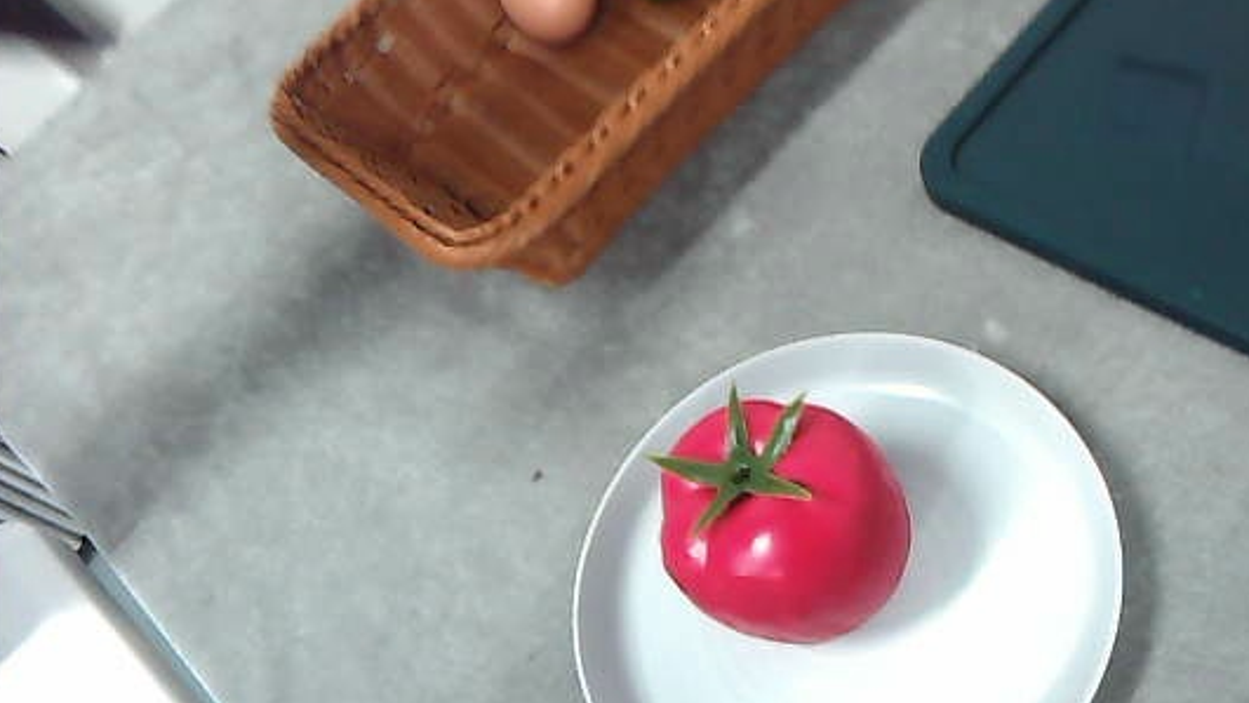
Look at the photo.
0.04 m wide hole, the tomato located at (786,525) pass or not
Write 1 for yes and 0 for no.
0
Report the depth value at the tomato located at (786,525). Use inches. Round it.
12 in
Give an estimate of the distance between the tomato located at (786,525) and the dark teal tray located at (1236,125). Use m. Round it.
0.23 m
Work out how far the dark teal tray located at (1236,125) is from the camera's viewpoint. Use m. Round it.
0.39 m
